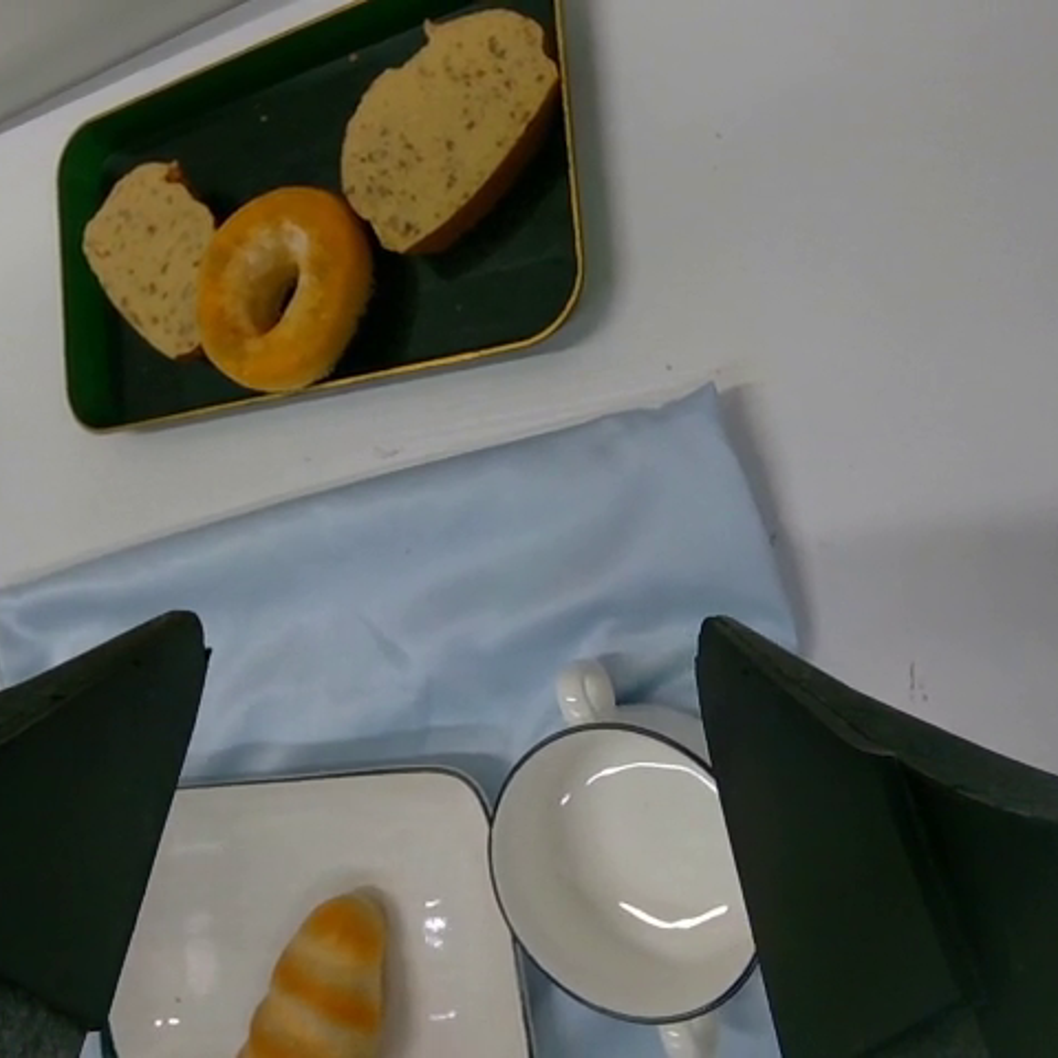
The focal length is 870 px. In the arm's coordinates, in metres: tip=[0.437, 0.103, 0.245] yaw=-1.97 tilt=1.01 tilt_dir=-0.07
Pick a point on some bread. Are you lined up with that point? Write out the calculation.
Bread: pixel (448, 126)
Where the gripper would land if it went straight down: (729, 601)
Offset right in the image ≈ -0.109 m
Offset up in the image ≈ 0.206 m
Image right, in the arm's axes = (cos(yaw), sin(yaw)) = (cos(-1.97), sin(-1.97)) = (-0.389, -0.921)
Image up, in the arm's axes = (-sin(yaw), cos(yaw)) = (0.921, -0.389)
Move = offset right × image right + offset up × image up = -0.109 × (-0.389, -0.921) + 0.206 × (0.921, -0.389) = (0.232, 0.020) m
New position = tip + move = (0.437, 0.103) + (0.232, 0.020) = (0.669, 0.123) m
Length of the move = √(0.232² + 0.020²) = 0.233 m
Lined up (within 0.02 m)? 0.233 ≥ 0.02, so no
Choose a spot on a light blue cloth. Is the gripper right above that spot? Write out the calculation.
Light blue cloth: pixel (395, 618)
Where the gripper would land if it went straight down: (729, 601)
Offset right in the image ≈ -0.153 m
Offset up in the image ≈ -0.009 m
Image right, in the arm's axes = (cos(yaw), sin(yaw)) = (cos(-1.97), sin(-1.97)) = (-0.389, -0.921)
Image up, in the arm's axes = (-sin(yaw), cos(yaw)) = (0.921, -0.389)
Move = offset right × image right + offset up × image up = -0.153 × (-0.389, -0.921) + (-0.009) × (0.921, -0.389) = (0.051, 0.144) m
New position = tip + move = (0.437, 0.103) + (0.051, 0.144) = (0.488, 0.247) m
Length of the move = √(0.051² + 0.144²) = 0.153 m
Lined up (within 0.02 m)? 0.153 ≥ 0.02, so no
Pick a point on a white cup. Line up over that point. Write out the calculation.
White cup: pixel (616, 876)
Where the gripper would land if it went straight down: (729, 601)
Offset right in the image ≈ -0.045 m
Offset up in the image ≈ -0.111 m
Image right, in the arm's axes = (cos(yaw), sin(yaw)) = (cos(-1.97), sin(-1.97)) = (-0.389, -0.921)
Image up, in the arm's axes = (-sin(yaw), cos(yaw)) = (0.921, -0.389)
Move = offset right × image right + offset up × image up = -0.045 × (-0.389, -0.921) + (-0.111) × (0.921, -0.389) = (-0.085, 0.085) m
New position = tip + move = (0.437, 0.103) + (-0.085, 0.085) = (0.352, 0.188) m
Length of the move = √((-0.085)² + 0.085²) = 0.120 m
Lined up before moving (within 0.02 m)? 0.120 ≥ 0.02, so no
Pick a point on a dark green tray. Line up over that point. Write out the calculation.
Dark green tray: pixel (252, 126)
Where the gripper would land if it went straight down: (729, 601)
Offset right in the image ≈ -0.239 m
Offset up in the image ≈ 0.248 m
Image right, in the arm's axes = (cos(yaw), sin(yaw)) = (cos(-1.97), sin(-1.97)) = (-0.389, -0.921)
Image up, in the arm's axes = (-sin(yaw), cos(yaw)) = (0.921, -0.389)
Move = offset right × image right + offset up × image up = -0.239 × (-0.389, -0.921) + 0.248 × (0.921, -0.389) = (0.321, 0.124) m
New position = tip + move = (0.437, 0.103) + (0.321, 0.124) = (0.758, 0.227) m
Length of the move = √(0.321² + 0.124²) = 0.344 m
Lined up before moving (within 0.02 m)? 0.344 ≥ 0.02, so no
